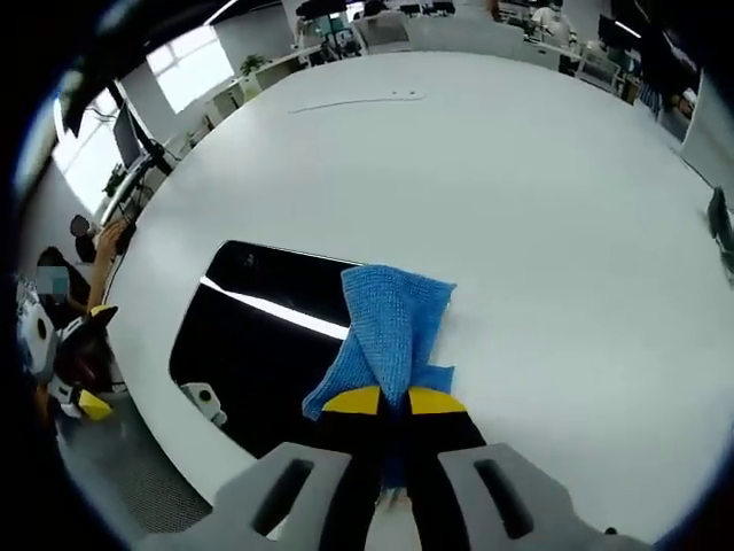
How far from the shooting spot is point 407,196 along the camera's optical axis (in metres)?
0.205

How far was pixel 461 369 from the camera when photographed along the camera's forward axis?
5.23 inches

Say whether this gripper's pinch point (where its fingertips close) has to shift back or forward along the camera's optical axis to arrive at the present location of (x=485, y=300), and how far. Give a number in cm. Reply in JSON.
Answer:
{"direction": "forward", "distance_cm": 2.2}

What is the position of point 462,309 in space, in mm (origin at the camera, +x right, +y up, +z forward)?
(54, -20, 150)

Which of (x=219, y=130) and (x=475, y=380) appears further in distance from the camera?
(x=219, y=130)

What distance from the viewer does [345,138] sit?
0.280m

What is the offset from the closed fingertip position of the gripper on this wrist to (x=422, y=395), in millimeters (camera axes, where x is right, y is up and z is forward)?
(7, 6, -35)

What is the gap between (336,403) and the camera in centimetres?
8.8

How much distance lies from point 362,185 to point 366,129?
0.418ft

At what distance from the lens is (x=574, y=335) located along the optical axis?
125 mm

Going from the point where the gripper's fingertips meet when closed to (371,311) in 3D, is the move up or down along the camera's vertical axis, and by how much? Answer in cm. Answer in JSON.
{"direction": "up", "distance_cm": 3.9}

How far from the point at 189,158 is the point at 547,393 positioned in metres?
0.852

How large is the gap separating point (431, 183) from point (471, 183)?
38 mm

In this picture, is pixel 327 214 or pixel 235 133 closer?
pixel 327 214

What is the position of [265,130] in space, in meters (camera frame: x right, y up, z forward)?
(-0.227, 0.294, 0.375)

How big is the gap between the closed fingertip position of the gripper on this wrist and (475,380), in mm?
46

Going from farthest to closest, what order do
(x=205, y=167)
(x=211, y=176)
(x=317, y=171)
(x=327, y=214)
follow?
(x=205, y=167) > (x=211, y=176) > (x=317, y=171) > (x=327, y=214)

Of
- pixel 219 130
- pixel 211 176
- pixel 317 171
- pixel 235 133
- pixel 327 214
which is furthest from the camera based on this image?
pixel 219 130

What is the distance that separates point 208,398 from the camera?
143 mm

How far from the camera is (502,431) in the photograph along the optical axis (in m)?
0.110

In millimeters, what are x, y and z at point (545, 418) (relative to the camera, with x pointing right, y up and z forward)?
(104, -88, 106)

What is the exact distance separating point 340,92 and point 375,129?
0.245 meters

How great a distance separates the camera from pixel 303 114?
0.372 metres

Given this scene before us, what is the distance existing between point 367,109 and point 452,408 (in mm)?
408

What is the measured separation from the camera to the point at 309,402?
122 millimetres

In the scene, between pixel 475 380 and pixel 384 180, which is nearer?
pixel 475 380

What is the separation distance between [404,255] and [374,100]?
13.36 inches
